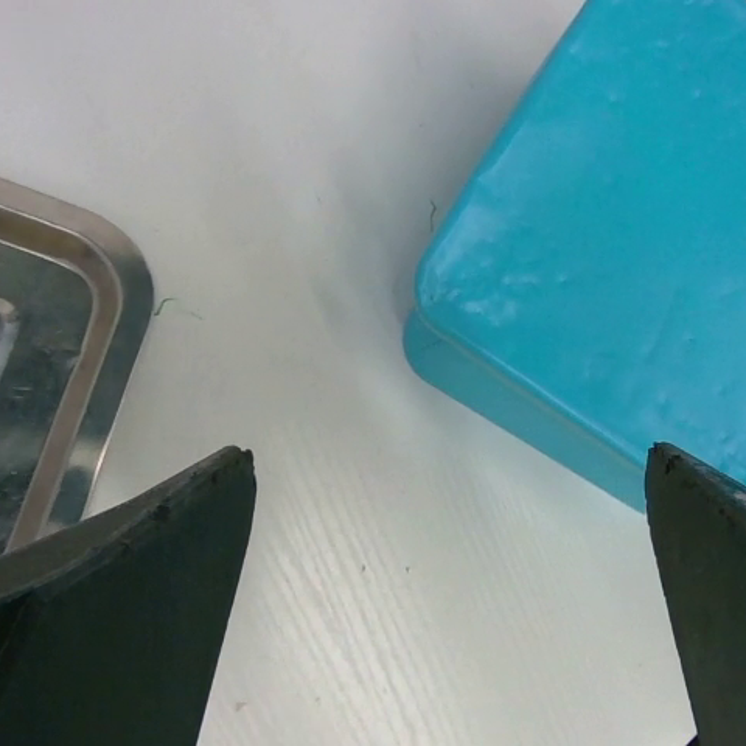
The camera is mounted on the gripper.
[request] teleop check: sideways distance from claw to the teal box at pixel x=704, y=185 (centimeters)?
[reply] right: 10.2 centimeters
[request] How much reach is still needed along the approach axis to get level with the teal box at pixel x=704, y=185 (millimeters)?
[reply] 148 millimeters
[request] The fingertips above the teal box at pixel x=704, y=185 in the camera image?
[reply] no
